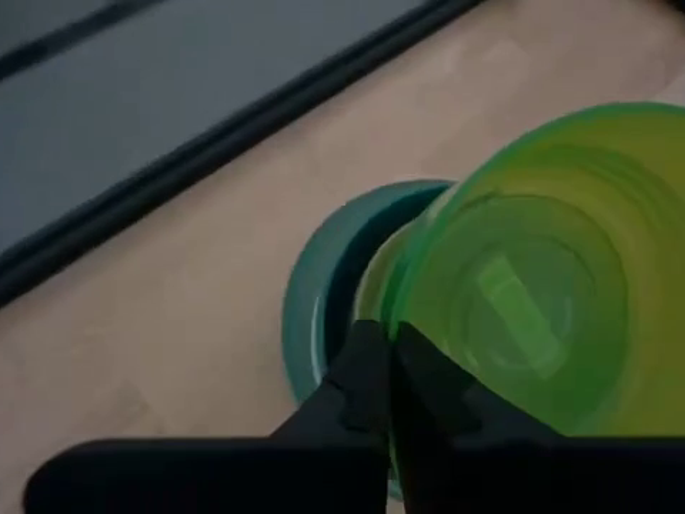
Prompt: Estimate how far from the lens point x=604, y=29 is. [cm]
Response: roughly 45.1 cm

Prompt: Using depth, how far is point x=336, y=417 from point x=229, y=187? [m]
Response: roughly 0.291 m

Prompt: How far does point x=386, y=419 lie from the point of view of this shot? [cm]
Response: roughly 6.3 cm

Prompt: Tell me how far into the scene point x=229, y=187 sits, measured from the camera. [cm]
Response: roughly 33.3 cm

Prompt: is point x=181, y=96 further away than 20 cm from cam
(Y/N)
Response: Y

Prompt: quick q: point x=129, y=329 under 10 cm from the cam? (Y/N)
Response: N

